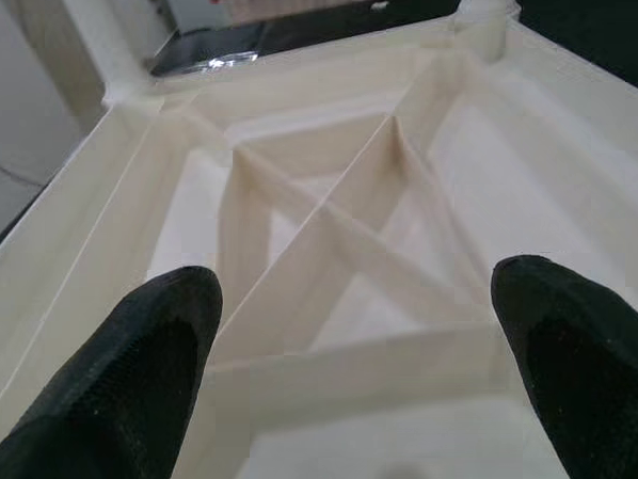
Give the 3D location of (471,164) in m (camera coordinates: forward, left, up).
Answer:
(0.264, -0.093, 0.045)

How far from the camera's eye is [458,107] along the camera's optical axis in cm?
31.9

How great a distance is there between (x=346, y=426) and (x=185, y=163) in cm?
24.4

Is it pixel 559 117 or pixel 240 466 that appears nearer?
pixel 240 466

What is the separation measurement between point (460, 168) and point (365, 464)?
178mm

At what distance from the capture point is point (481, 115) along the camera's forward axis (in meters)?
0.30

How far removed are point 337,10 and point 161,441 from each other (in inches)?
32.33

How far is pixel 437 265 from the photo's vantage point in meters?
0.21

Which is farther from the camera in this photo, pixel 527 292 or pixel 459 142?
pixel 459 142

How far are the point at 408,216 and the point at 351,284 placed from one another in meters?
0.05

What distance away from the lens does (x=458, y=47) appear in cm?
36.9

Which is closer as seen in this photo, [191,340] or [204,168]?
[191,340]

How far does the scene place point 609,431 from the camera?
63mm

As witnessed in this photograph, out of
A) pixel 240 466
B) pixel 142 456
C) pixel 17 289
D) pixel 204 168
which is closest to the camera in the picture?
pixel 142 456

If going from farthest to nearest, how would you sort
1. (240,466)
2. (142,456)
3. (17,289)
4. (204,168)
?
(204,168) → (17,289) → (240,466) → (142,456)

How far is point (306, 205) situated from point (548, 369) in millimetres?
181

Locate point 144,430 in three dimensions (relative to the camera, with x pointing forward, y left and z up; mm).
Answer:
(66, 26, -29)

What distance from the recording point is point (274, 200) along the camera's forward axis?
0.27 meters

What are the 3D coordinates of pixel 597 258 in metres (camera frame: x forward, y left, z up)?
(0.187, -0.120, -0.008)

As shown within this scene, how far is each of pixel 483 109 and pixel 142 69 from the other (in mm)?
316

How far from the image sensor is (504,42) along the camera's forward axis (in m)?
0.36

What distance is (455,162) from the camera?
26.9 cm

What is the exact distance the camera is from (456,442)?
0.15 m
